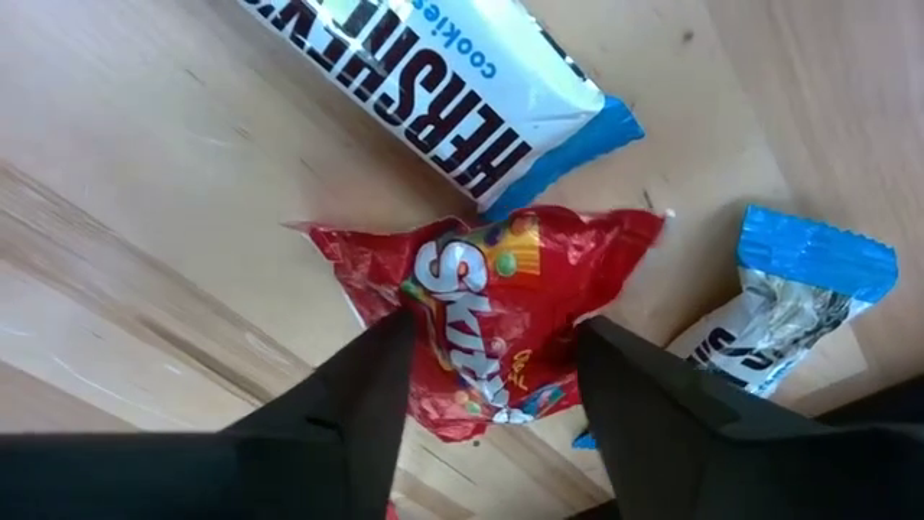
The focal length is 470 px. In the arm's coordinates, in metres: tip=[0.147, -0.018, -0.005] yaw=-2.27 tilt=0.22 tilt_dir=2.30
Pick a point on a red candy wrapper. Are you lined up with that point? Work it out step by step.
Red candy wrapper: pixel (498, 283)
Going straight down, the gripper lands at: (504, 336)
Gap right in the picture ≈ -0.003 m
Gap up in the picture ≈ 0.026 m
Picture right, in the arm's axes = (cos(yaw), sin(yaw)) = (cos(-2.27), sin(-2.27)) = (-0.644, -0.765)
Picture up, in the arm's axes = (-sin(yaw), cos(yaw)) = (0.765, -0.644)
Move = gap right · picture right + gap up · picture up = -0.003 · (-0.644, -0.765) + 0.026 · (0.765, -0.644) = (0.022, -0.014) m
Goal = tip + move = (0.147, -0.018) + (0.022, -0.014) = (0.169, -0.032) m
Distance to move = √(0.022² + (-0.014)²) = 0.026 m
Lined up (within 0.02 m)? 0.026 ≥ 0.02, so no
